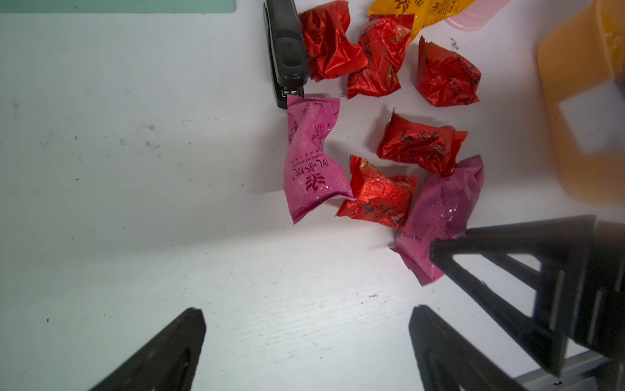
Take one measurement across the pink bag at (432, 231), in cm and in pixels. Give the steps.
Actual size: about 11.6 cm
Edges: (412, 271), (470, 157)
Apparent size = sqrt((470 - 412)^2 + (271 - 157)^2) = 128 px
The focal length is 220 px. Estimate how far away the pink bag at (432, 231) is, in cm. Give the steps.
Depth = focal length * actual size / apparent size = 220 * 11.6 / 128 = 19.9 cm
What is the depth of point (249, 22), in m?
0.234
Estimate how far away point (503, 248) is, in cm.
14.1
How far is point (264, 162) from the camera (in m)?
0.222
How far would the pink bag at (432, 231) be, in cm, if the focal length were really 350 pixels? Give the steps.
Depth = focal length * actual size / apparent size = 350 * 11.6 / 128 = 31.7 cm
